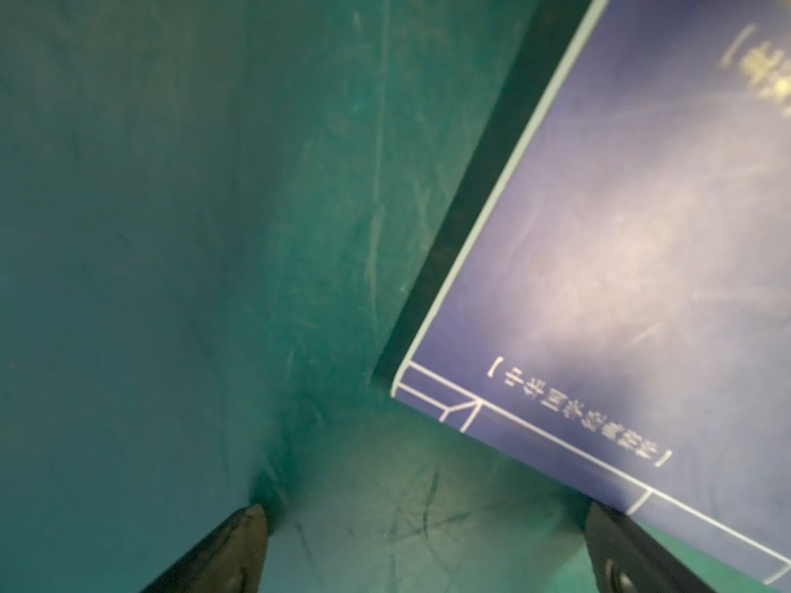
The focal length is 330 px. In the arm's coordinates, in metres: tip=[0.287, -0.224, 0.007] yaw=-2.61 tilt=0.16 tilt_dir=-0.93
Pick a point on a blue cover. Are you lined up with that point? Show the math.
Blue cover: pixel (663, 336)
Going straight down, the gripper lands at: (430, 493)
Error right in the image: about 0.052 m
Error up in the image: about 0.048 m
Image right, in the arm's axes = (cos(yaw), sin(yaw)) = (cos(-2.61), sin(-2.61)) = (-0.862, -0.507)
Image up, in the arm's axes = (-sin(yaw), cos(yaw)) = (0.507, -0.862)
Move = error right * image right + error up * image up = 0.052 * (-0.862, -0.507) + 0.048 * (0.507, -0.862) = (-0.020, -0.068) m
Target = tip + move = (0.287, -0.224) + (-0.020, -0.068) = (0.267, -0.292) m
Distance to move = sqrt((-0.020)^2 + (-0.068)^2) = 0.071 m
Lined up (within 0.02 m)? 0.071 >= 0.02, so no
